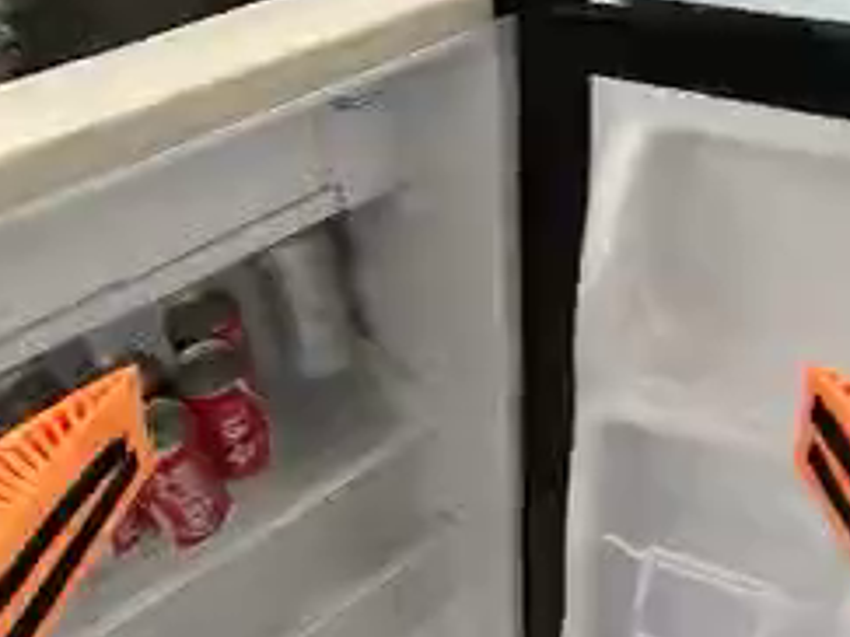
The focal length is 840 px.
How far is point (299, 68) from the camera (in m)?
0.323
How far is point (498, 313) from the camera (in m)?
0.500
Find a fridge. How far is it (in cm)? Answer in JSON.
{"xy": [596, 208], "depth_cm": 33.2}
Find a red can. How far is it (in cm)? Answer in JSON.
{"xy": [215, 390], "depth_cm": 57.4}
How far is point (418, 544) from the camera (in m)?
0.773
